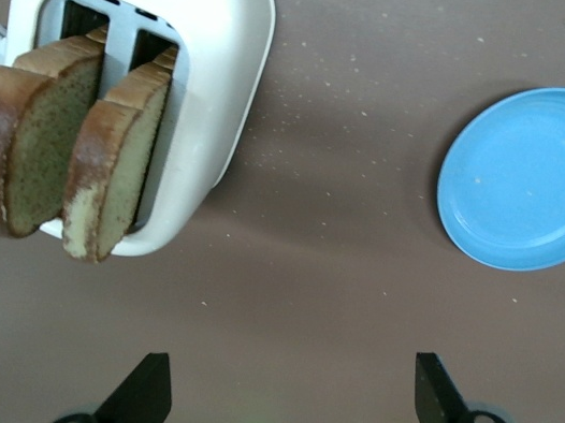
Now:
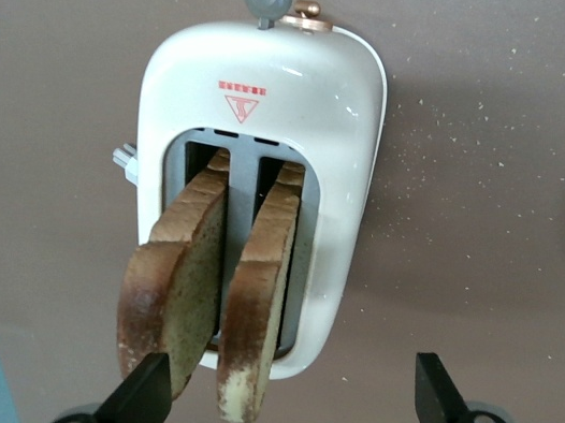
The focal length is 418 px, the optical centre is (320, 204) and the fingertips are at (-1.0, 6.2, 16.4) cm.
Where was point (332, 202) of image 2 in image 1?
[200, 82]
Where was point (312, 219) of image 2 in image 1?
[180, 96]
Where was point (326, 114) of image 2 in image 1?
out of view
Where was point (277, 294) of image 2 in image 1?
[136, 147]
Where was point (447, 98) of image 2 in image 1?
[326, 45]
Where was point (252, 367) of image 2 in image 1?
[100, 186]
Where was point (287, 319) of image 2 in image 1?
[145, 197]
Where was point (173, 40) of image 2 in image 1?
out of view
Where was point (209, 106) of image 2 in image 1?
out of view
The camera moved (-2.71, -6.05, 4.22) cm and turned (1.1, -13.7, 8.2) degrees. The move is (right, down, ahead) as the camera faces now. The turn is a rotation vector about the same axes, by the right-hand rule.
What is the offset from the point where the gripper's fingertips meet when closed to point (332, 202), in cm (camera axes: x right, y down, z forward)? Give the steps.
In image 1: (200, 82)
Lens distortion: small
With the camera's turn undone = (200, 82) rotated by (-1.1, 13.7, -8.2) degrees = (288, 106)
Disparity in y = 106 − 202 = -96 px
Pixels from centre = 106 − 204 = -98 px
Depth = (focal length × move down − pixels from centre × move ahead) ÷ disparity = (418 × (-6.05) − (-98) × 4.22) ÷ (-96) = (-2528.9 − (-413.56)) ÷ (-96) = -2115.34 ÷ (-96) = 22.0 cm
Right of the camera = (x − centre x) × depth ÷ focal length = (332 − 320) × 22.0 ÷ 418 = 0.6 cm
Down from the camera = (y − centre y) × depth ÷ focal length = (202 − 204) × 22.0 ÷ 418 = -0.1 cm
From the fingertips = (right, down, depth) − fingertips = (0.6, -0.1, 22.0) − (-1.0, 6.2, 16.4) = (1.6, -6.3, 5.6) cm
Between the fingers? no
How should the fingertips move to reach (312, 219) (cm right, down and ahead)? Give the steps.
In image 1: (180, 96)
Lens distortion: small
With the camera's turn undone = (180, 96) rotated by (-1.1, 13.7, -8.2) degrees = (272, 123)
Disparity in y = 123 − 219 = -96 px
Pixels from centre = 123 − 204 = -81 px
Depth = (focal length × move down − pixels from centre × move ahead) ÷ disparity = (418 × (-6.05) − (-81) × 4.22) ÷ (-96) = (-2528.9 − (-341.82)) ÷ (-96) = -2187.08 ÷ (-96) = 22.8 cm
Right of the camera = (x − centre x) × depth ÷ focal length = (312 − 320) × 22.8 ÷ 418 = -0.4 cm
Down from the camera = (y − centre y) × depth ÷ focal length = (219 − 204) × 22.8 ÷ 418 = 0.8 cm
From the fingertips = (right, down, depth) − fingertips = (-0.4, 0.8, 22.8) − (-1.0, 6.2, 16.4) = (0.6, -5.4, 6.4) cm
Between the fingers? no
